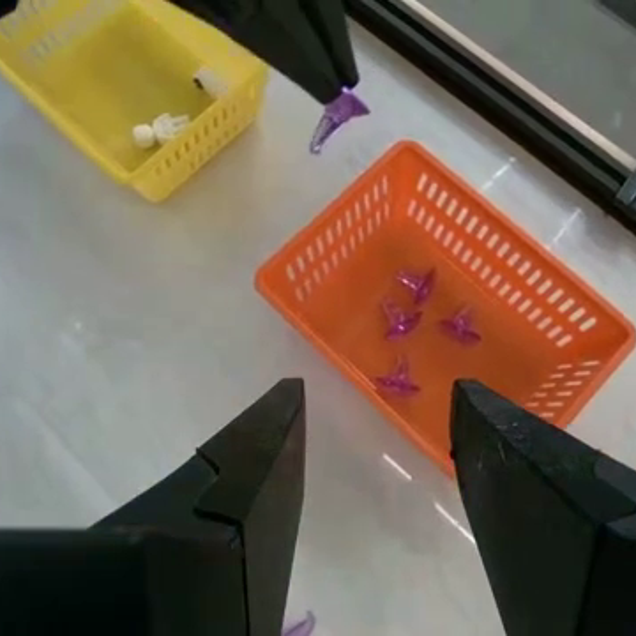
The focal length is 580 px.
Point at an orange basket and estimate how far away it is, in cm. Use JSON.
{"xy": [484, 318], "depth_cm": 32.5}
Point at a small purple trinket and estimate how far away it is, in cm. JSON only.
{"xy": [340, 121], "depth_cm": 19.2}
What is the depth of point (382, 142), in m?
0.36
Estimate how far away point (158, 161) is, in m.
0.30
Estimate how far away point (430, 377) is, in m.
0.32
